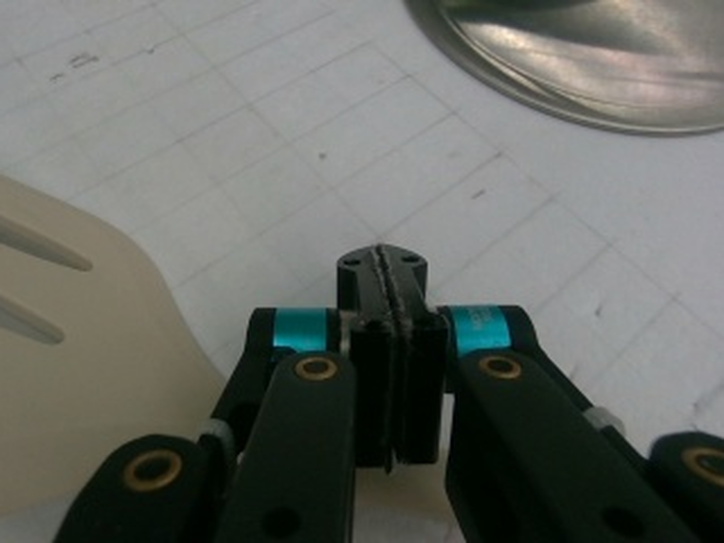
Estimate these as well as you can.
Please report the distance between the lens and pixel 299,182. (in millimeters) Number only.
133
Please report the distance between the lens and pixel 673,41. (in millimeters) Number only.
166
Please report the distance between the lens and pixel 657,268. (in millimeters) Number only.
132
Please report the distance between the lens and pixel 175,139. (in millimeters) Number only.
136
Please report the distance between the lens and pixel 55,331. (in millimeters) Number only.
106
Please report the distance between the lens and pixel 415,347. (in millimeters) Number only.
75
